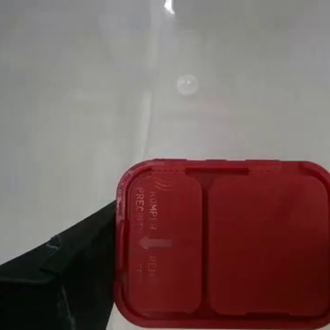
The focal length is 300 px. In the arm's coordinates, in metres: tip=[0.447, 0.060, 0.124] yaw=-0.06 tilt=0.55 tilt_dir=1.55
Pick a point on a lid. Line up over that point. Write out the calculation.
Lid: at (127, 274)
Going straight down, the gripper lands at: (227, 214)
Gap right in the picture ~ -0.029 m
Gap up in the picture ~ -0.017 m
Picture right, in the arm's axes = (cos(yaw), sin(yaw)) = (cos(-0.06), sin(-0.06)) = (0.998, -0.060)
Picture up, in the arm's axes = (-sin(yaw), cos(yaw)) = (0.060, 0.998)
Move = gap right * picture right + gap up * picture up = -0.029 * (0.998, -0.060) + (-0.017) * (0.060, 0.998) = (-0.030, -0.015) m
Goal = tip + move = (0.447, 0.060) + (-0.030, -0.015) = (0.417, 0.045) m
Distance to move = sqrt((-0.030)**2 + (-0.015)**2) = 0.034 m
Lined up before moving (within 0.02 m)? 0.034 >= 0.02, so no
